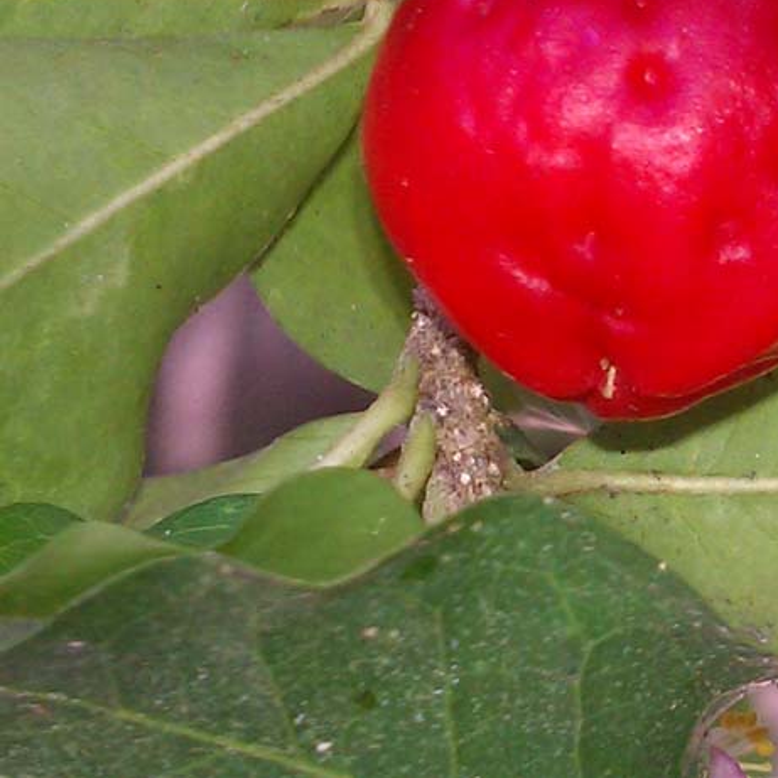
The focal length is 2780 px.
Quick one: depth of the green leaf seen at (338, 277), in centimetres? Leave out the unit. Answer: 12.0
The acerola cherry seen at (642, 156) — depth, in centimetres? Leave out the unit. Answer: 9.5
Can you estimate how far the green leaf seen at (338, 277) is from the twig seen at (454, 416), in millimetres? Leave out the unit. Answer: 13
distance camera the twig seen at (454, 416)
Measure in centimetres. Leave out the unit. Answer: 11.0
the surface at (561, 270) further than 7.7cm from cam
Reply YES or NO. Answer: YES.
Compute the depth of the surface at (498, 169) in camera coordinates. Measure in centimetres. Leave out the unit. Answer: 9.7
